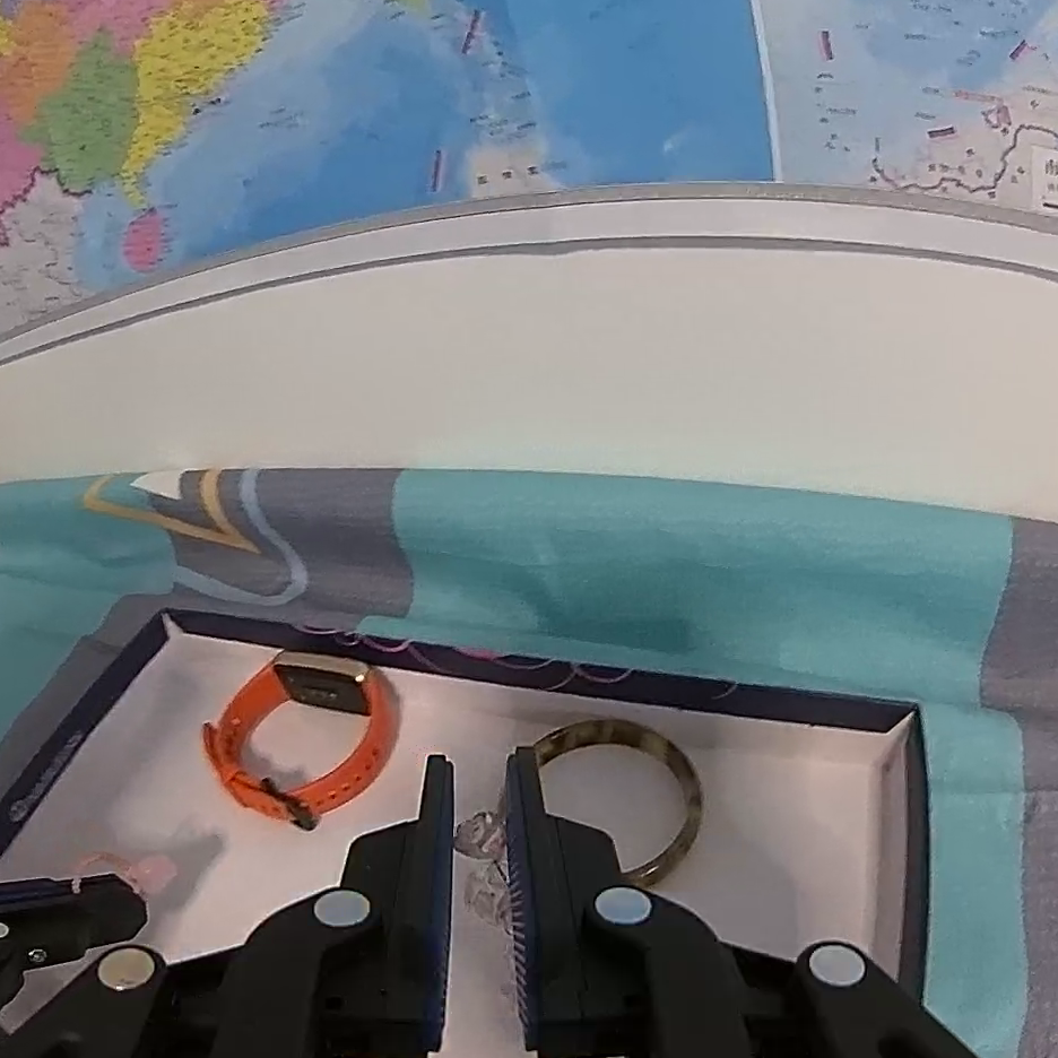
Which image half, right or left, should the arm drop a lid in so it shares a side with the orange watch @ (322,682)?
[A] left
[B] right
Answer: A
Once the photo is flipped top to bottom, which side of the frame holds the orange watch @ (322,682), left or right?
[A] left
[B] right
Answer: A
